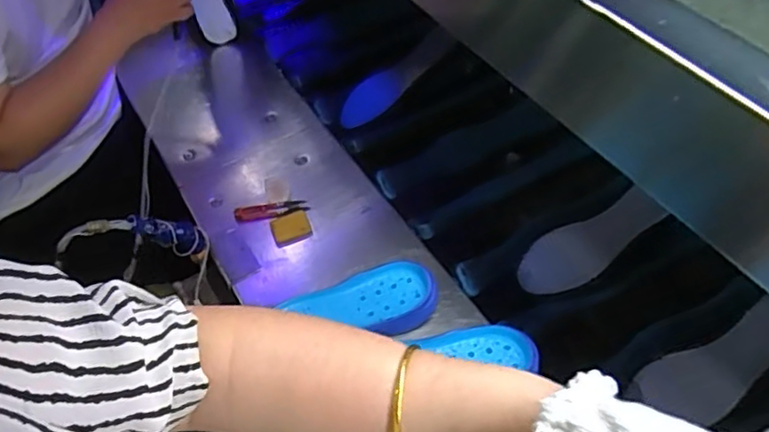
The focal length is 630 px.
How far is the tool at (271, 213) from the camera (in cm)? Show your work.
Edges: (234, 217), (307, 206)
Real size across the view: about 10.1 cm
Apparent size = sqrt((307 - 234)^2 + (217 - 206)^2) = 74 px
Distance = focal length * real size / apparent size = 630 * 10.1 / 74 = 86.0 cm
